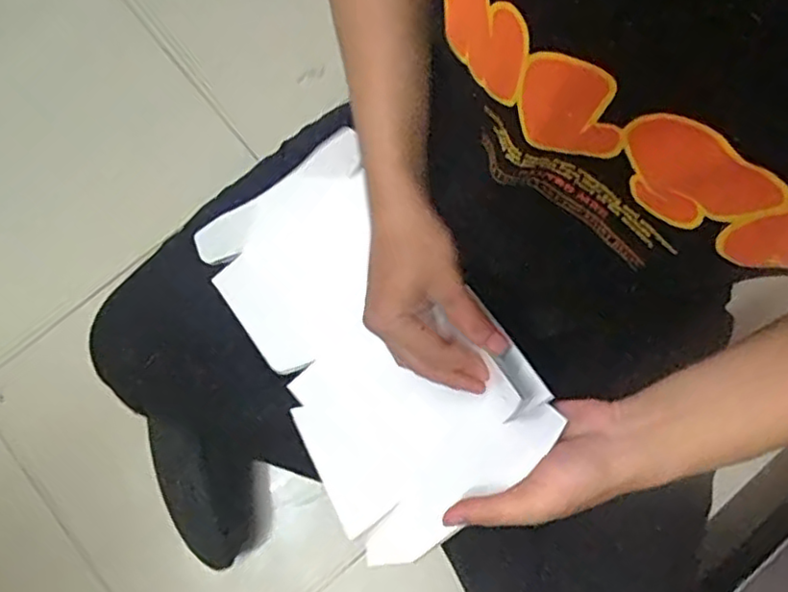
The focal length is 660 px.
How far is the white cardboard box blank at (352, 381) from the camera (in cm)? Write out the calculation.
Edges: (232, 209), (460, 529)
Real size ≈ 29.9 cm
Size in the image = √((460 − 232)² + (529 − 209)²) = 393 px
Distance from the camera = focal length × real size ÷ size in the image = 660 × 29.9 ÷ 393 = 50.2 cm
